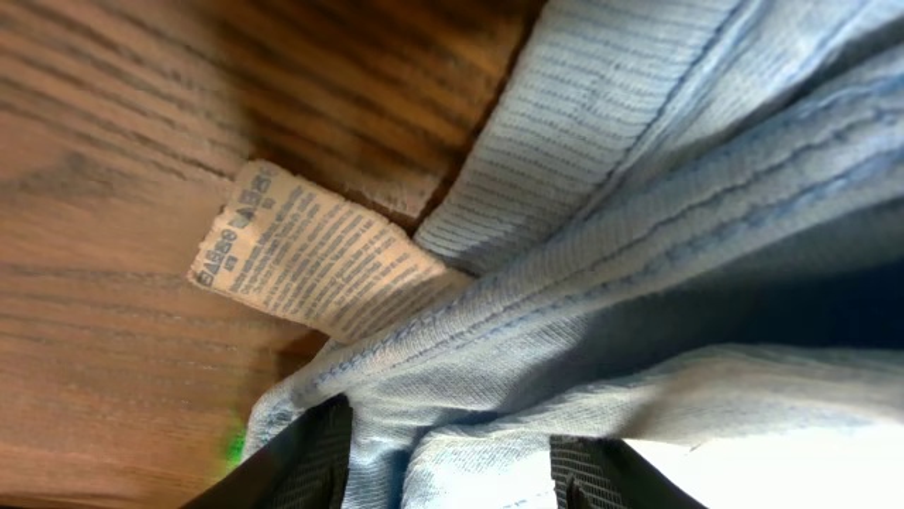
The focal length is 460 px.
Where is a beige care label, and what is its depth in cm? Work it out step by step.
Pixel: (305, 255)
Opposite edges: (218, 216), (418, 309)
Size in pixels = √((418 − 218)² + (309 − 216)²) = 221 px
Actual size ≈ 2.9 cm
Depth = focal length × actual size / size in pixels = 460 × 2.9 / 221 = 6.0 cm
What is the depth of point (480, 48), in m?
0.040
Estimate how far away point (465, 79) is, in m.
0.042
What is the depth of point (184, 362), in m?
0.081
